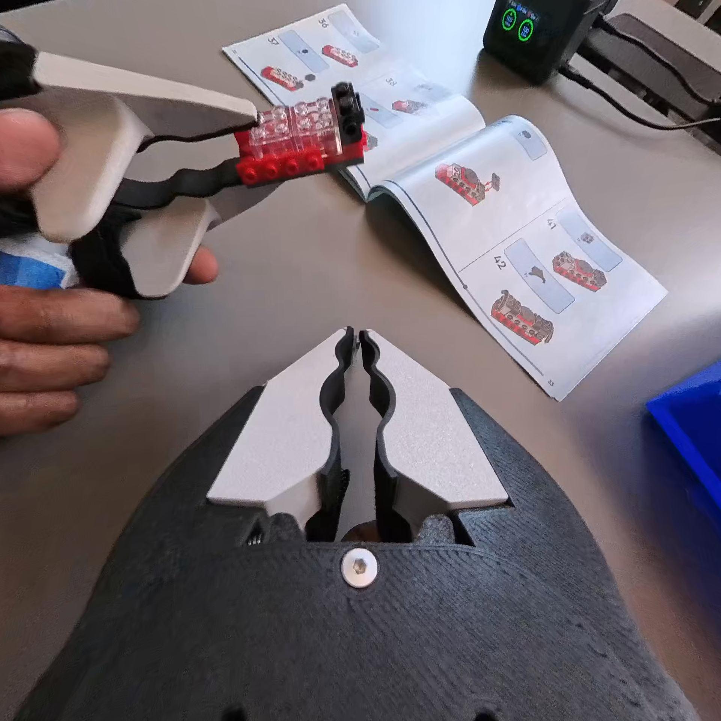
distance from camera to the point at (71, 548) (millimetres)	137
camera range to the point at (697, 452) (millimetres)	147
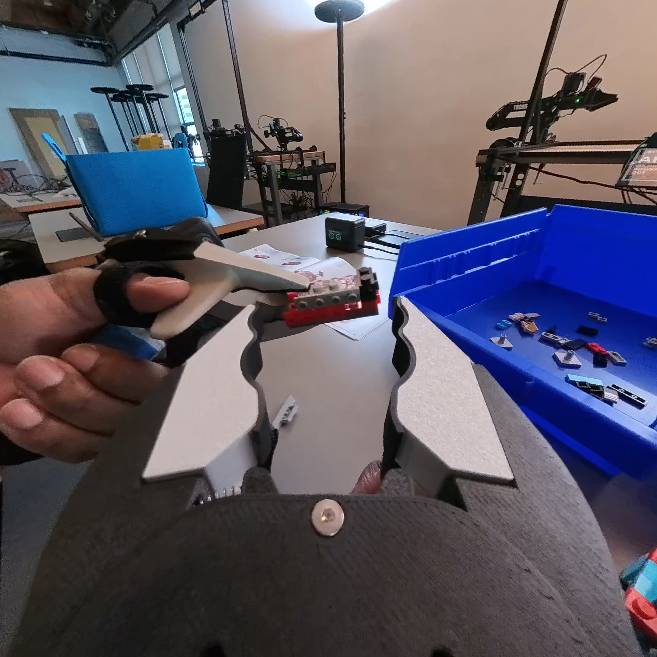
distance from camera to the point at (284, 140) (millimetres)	2661
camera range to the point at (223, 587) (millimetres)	42
